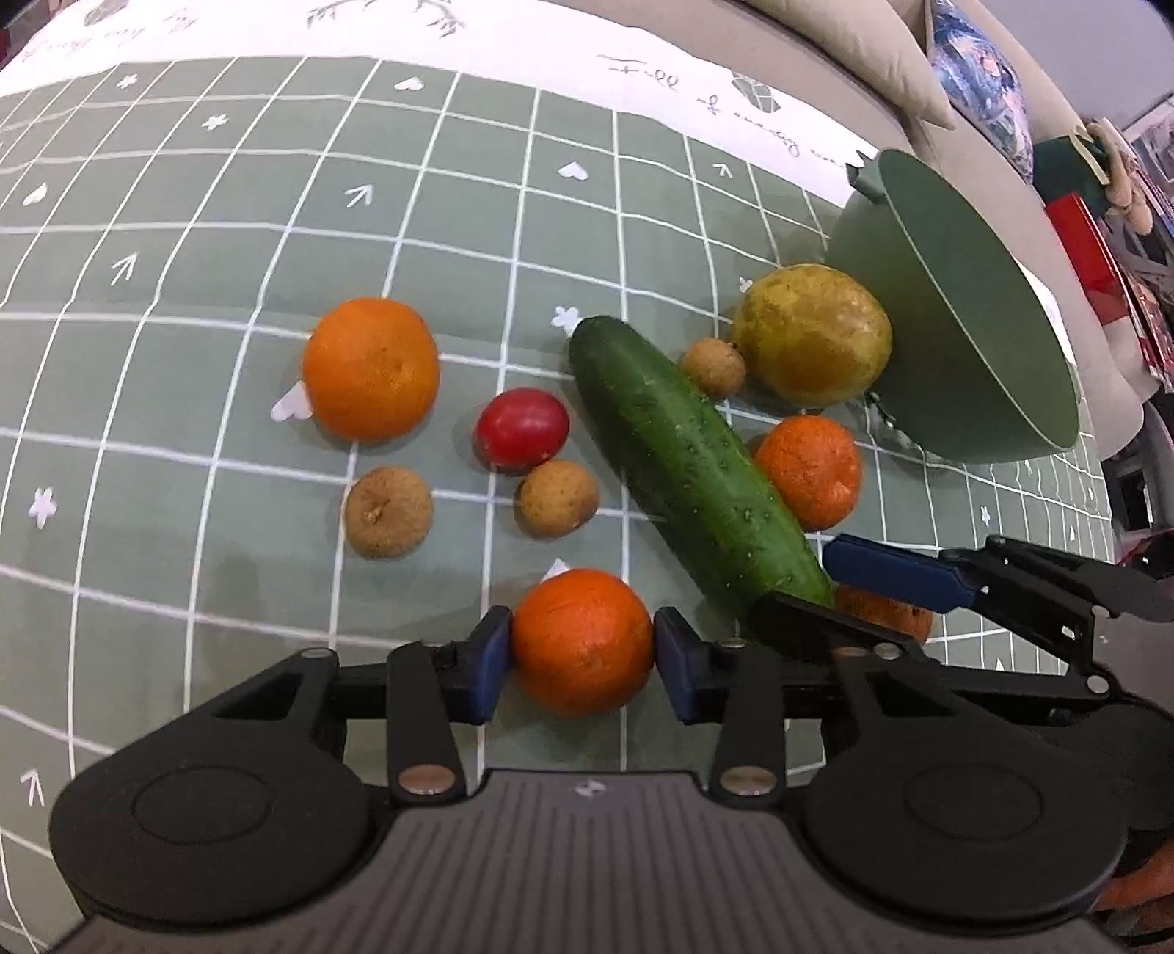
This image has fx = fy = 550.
1. A box must be placed so both the tangerine located at <808, 455> and the orange located at <368, 362> are to its right in the image. Which one should it sit just beside, the orange located at <368, 362> or the tangerine located at <808, 455>?
the orange
2. If things can only be pushed rightward in the camera's view, which of the small red fruit located at <523, 425> or the tangerine located at <808, 455> should be pushed to widen the gap between them?
the tangerine
3. Turning the picture a quarter turn clockwise, is the orange located at <368, 362> then below or above the cucumber?
above
4. To approach the small red fruit located at <523, 425> from the side facing the yellow-green round fruit located at <813, 332>, do I come in from the left or right, in the camera view?
right
